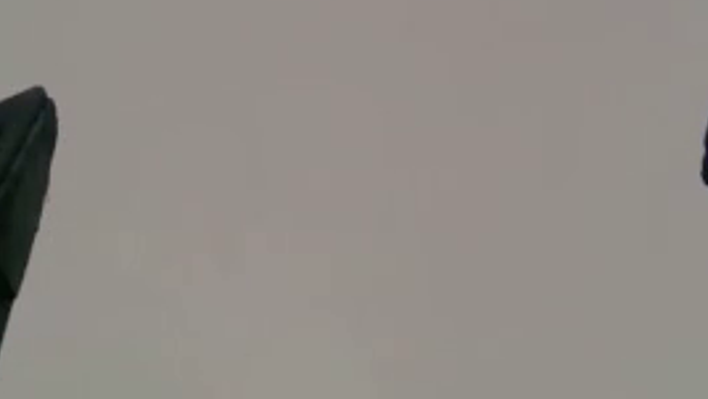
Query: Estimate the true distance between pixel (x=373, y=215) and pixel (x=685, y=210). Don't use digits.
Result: one hundred fifty-one millimetres
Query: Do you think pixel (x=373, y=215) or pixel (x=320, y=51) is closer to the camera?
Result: pixel (x=373, y=215)
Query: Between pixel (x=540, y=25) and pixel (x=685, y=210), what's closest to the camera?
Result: pixel (x=685, y=210)
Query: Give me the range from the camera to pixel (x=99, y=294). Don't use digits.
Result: three hundred seventy-five millimetres
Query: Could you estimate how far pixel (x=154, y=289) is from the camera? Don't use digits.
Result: three hundred seventy-eight millimetres
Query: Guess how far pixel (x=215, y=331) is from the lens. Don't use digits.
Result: three hundred sixty-five millimetres
